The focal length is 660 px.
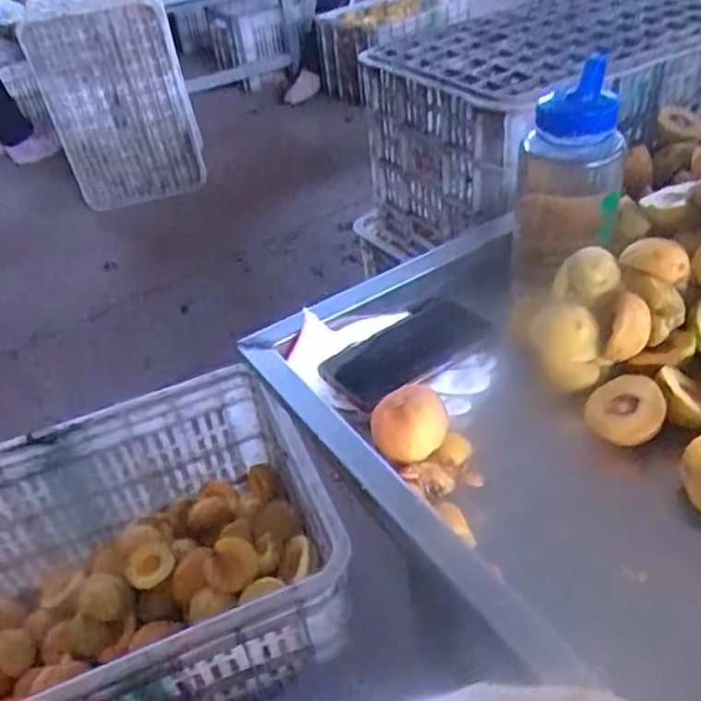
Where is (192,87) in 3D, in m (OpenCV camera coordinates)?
(-0.636, -1.058, 2.657)

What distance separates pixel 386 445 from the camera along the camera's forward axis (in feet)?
1.689

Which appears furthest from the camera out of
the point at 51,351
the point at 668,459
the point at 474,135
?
the point at 51,351

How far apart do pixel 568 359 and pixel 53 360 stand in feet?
4.154

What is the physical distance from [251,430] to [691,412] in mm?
611

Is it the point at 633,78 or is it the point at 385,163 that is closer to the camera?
the point at 633,78

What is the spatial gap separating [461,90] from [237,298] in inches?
39.24

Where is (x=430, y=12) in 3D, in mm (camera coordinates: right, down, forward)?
(268, -1137, 2224)

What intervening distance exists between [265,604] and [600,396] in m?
0.347

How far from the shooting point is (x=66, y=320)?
1.518 m

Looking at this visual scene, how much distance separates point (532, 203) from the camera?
625 mm

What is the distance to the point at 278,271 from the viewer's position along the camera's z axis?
5.571 ft

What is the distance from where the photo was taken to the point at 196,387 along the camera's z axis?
874mm

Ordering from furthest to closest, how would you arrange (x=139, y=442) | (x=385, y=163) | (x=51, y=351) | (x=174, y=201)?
(x=174, y=201) → (x=51, y=351) → (x=385, y=163) → (x=139, y=442)

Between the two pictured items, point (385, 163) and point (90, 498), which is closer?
point (90, 498)

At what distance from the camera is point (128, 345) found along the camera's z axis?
1549mm

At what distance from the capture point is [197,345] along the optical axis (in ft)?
5.200

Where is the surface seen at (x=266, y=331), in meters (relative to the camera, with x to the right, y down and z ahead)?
(-0.077, -0.017, 0.607)

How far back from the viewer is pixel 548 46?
0.856 metres

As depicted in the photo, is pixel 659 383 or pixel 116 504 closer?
pixel 659 383

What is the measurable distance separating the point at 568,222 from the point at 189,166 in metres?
1.535

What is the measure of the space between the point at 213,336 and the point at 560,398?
46.10 inches

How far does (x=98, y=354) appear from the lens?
1.534 meters
